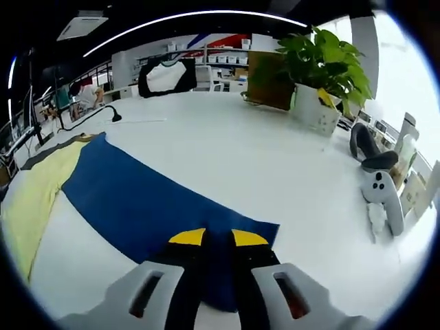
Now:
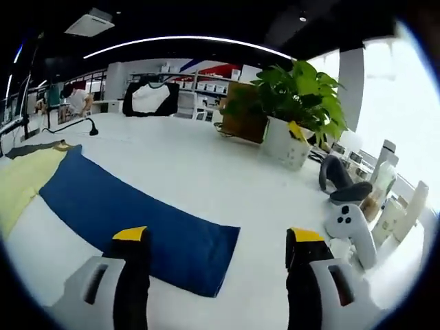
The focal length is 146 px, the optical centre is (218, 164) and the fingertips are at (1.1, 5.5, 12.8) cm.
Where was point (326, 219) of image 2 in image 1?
[362, 185]
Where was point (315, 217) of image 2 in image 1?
[352, 182]
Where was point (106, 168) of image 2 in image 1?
[131, 153]
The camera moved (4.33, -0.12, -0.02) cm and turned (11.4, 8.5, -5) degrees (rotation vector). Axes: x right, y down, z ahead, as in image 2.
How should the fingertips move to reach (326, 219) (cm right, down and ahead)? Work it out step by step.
Same point in image 1: (362, 185)
Lens distortion: too large to triangulate
Depth ≈ 19.3 cm
Right of the camera ≈ 19.5 cm
Down from the camera ≈ 9.9 cm
From the fingertips = (right, down, depth) − fingertips = (19.5, 9.9, 19.3) − (1.1, 5.5, 12.8) = (18.4, 4.4, 6.5) cm
Would closing now pinch that exact spot? no
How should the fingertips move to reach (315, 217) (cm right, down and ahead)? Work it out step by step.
Same point in image 1: (352, 182)
Lens distortion: too large to triangulate
Depth ≈ 19.7 cm
Right of the camera ≈ 16.6 cm
Down from the camera ≈ 9.1 cm
From the fingertips = (right, down, depth) − fingertips = (16.6, 9.1, 19.7) − (1.1, 5.5, 12.8) = (15.5, 3.6, 6.9) cm
Would closing now pinch that exact spot? no
